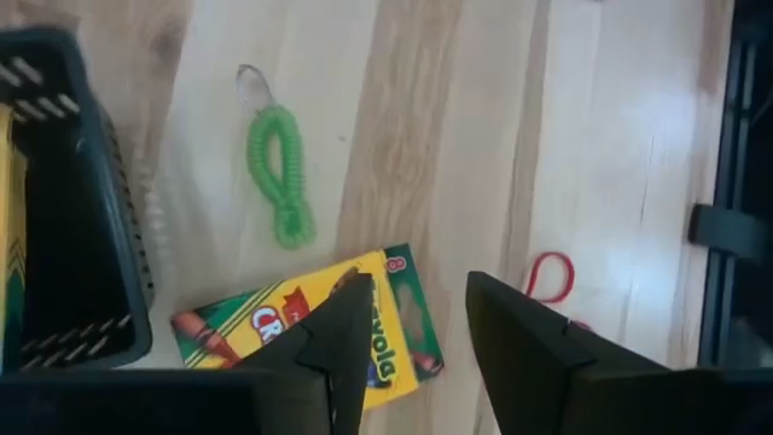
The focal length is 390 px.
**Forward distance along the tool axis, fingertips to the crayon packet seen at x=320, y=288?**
approx. 2.5 in

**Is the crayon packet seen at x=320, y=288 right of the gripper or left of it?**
left

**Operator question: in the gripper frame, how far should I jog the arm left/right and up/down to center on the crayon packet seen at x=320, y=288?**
left 1.7 in, then down 1.4 in

